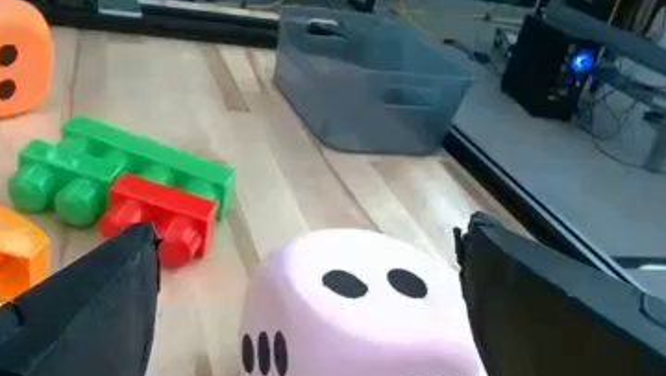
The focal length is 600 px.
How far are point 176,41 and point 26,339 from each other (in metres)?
0.68

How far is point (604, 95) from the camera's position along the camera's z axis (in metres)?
3.71

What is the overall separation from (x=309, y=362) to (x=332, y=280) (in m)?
0.04

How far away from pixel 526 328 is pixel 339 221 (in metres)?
0.35

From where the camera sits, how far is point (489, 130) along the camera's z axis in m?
3.34

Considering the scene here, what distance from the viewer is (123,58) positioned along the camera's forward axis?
2.004ft

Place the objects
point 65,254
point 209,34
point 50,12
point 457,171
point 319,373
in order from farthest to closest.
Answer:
1. point 209,34
2. point 50,12
3. point 457,171
4. point 65,254
5. point 319,373

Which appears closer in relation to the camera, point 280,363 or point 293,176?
point 280,363

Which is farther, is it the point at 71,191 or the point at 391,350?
the point at 71,191

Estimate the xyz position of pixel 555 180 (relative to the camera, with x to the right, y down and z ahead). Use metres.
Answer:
(1.023, -0.040, 2.932)

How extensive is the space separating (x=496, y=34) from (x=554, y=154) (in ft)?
7.05

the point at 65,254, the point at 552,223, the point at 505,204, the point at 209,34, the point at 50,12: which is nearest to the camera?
the point at 65,254

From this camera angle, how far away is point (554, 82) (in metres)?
3.54

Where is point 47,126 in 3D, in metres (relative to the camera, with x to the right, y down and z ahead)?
(-0.225, -0.048, 0.449)

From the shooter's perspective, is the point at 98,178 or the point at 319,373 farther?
the point at 98,178

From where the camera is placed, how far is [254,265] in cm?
37.0

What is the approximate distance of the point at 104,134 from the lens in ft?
1.30

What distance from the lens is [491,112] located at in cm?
359.2

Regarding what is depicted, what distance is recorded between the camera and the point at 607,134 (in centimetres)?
357.3

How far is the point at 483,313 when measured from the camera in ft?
0.33

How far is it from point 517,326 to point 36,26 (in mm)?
451

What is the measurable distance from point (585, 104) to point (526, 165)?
94.0 cm

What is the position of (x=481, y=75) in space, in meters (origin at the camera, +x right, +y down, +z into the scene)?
(1.007, -0.780, 4.235)
